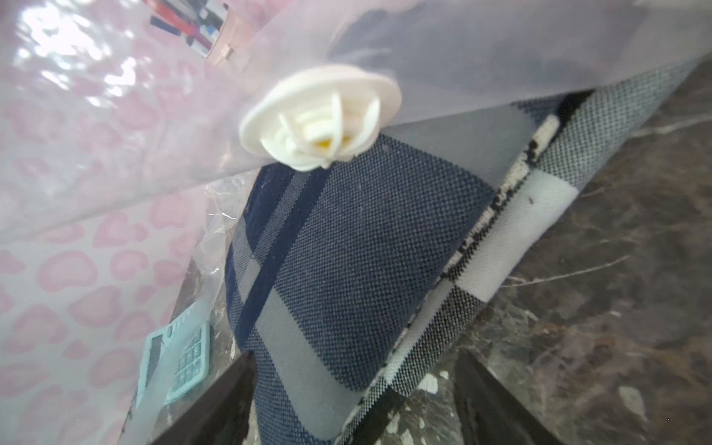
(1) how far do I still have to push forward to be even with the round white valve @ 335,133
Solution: 29 mm
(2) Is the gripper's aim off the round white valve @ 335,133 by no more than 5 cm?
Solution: nope
